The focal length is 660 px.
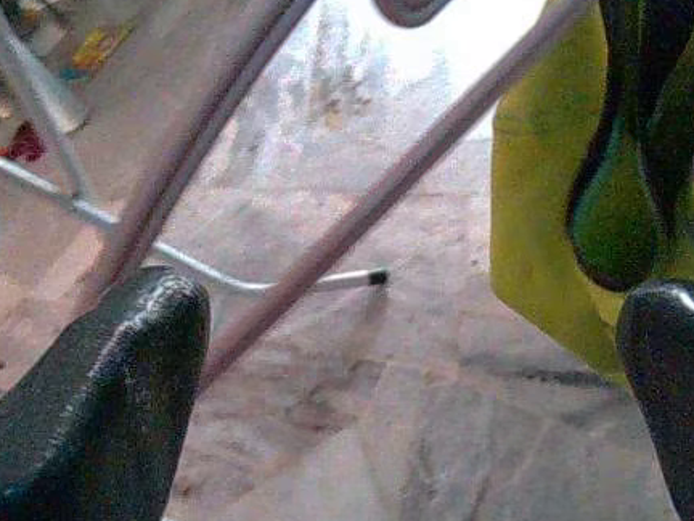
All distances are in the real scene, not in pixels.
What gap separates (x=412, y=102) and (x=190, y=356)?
1.172m

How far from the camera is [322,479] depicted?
2.827 feet

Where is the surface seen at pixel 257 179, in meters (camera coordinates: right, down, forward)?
(-0.170, -0.156, 1.266)

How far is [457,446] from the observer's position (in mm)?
813

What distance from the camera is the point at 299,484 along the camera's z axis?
87.0 centimetres

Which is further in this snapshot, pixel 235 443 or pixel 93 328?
pixel 235 443

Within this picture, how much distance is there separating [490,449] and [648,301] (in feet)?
2.470

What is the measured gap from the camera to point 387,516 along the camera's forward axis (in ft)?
2.628

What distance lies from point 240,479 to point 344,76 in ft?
2.698

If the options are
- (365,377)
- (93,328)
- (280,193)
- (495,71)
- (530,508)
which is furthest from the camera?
(280,193)

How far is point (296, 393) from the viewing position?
952 millimetres

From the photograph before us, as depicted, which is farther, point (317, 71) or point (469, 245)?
point (317, 71)

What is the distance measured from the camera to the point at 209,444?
0.965 metres

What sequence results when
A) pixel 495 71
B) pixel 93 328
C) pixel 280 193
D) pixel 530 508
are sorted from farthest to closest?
pixel 280 193
pixel 530 508
pixel 495 71
pixel 93 328

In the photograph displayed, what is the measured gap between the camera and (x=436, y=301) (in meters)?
0.939

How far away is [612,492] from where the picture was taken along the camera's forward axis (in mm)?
711

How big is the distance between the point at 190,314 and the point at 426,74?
3.997 feet

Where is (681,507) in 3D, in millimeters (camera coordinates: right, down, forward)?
(45, 33, 84)

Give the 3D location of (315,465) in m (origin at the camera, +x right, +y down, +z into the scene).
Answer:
(-0.042, 0.277, 0.877)

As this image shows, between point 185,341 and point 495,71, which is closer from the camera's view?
point 185,341

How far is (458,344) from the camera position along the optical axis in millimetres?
887

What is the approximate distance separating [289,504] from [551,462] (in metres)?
0.346

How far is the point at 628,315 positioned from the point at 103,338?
2.87 inches
